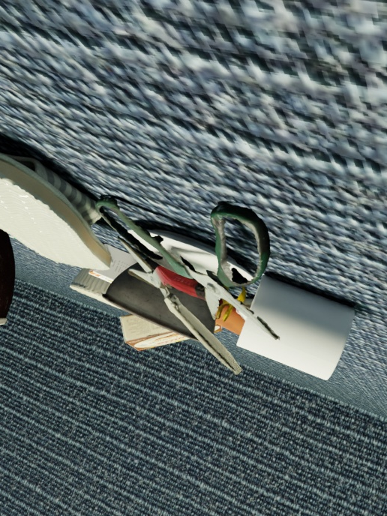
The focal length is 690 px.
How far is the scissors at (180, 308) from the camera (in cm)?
70.3
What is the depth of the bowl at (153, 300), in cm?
83.2
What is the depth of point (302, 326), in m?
0.642
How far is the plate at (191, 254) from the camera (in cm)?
67.7
